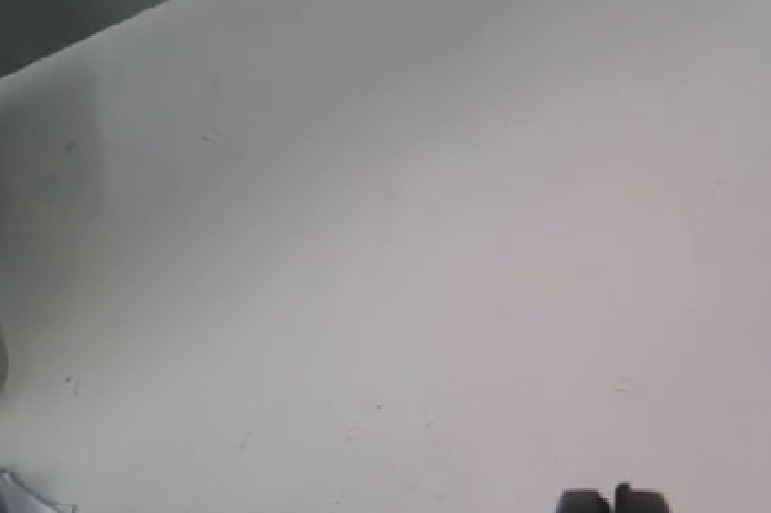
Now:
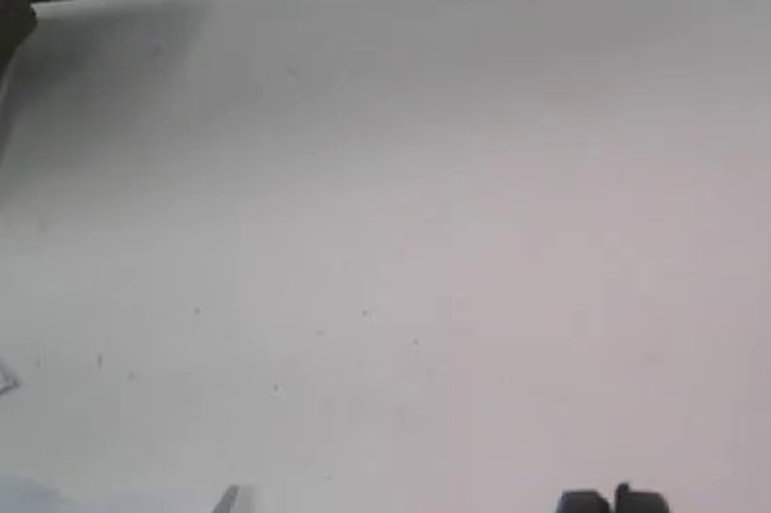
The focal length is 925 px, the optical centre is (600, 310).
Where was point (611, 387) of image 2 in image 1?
[594, 431]
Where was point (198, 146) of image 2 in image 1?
[162, 260]
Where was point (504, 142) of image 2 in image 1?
[427, 178]
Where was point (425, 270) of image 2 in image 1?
[409, 350]
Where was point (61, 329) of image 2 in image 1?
[143, 494]
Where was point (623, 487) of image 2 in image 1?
on the gripper
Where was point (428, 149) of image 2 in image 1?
[364, 207]
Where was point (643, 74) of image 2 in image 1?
[527, 52]
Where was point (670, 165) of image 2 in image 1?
[579, 165]
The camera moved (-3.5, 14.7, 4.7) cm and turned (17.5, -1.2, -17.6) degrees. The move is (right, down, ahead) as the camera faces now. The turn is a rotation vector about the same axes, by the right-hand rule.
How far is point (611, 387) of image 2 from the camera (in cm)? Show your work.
Same point in image 1: (594, 431)
Lens distortion: small
Without the rotation = (594, 431) rotated by (-17.5, 1.2, 17.6) degrees = (528, 730)
Parallax in y = 730 - 387 = 343 px
Pixels from centre = 730 - 310 = 420 px
Depth = (focal length * move down - pixels from centre * move ahead) / parallax = (925 * 14.7 - 420 * 4.7) / 343 = (13597.5 - 1974) / 343 = 11623.5 / 343 = 33.9 cm
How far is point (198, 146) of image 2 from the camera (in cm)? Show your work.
Same point in image 1: (162, 260)
Lens distortion: small
Without the rotation = (162, 260) rotated by (-17.5, 1.2, 17.6) degrees = (174, 412)
Parallax in y = 412 - 146 = 266 px
Pixels from centre = 412 - 310 = 102 px
Depth = (focal length * move down - pixels from centre * move ahead) / parallax = (925 * 14.7 - 102 * 4.7) / 266 = (13597.5 - 479.4) / 266 = 13118.1 / 266 = 49.3 cm
